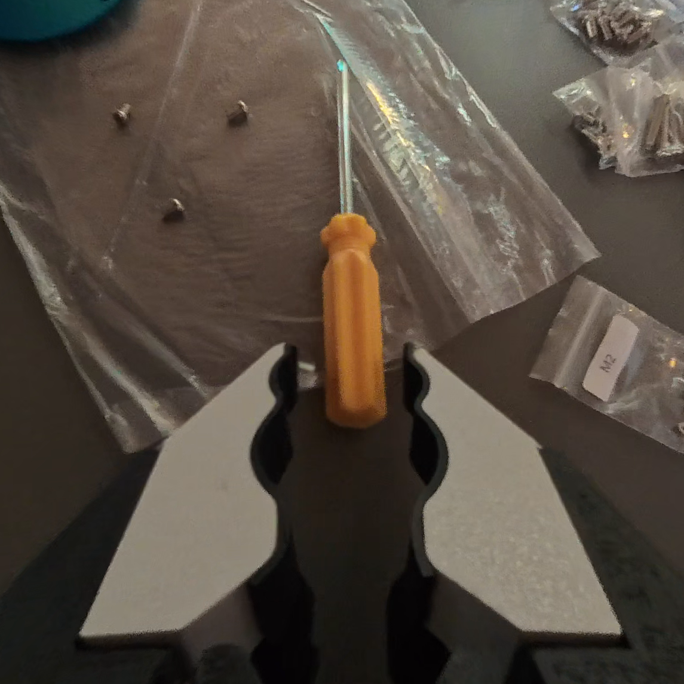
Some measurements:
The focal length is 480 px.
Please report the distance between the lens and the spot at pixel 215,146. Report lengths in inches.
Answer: Maybe 7.3 inches.
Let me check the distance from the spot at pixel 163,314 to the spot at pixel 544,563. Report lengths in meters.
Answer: roughly 0.133 meters
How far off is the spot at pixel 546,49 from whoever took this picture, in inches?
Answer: About 8.3 inches.
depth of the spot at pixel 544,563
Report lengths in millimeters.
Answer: Roughly 67 millimeters from the viewpoint.
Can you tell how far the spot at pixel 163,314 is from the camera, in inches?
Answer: That's 6.3 inches.
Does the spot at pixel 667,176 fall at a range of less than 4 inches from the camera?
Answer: No.
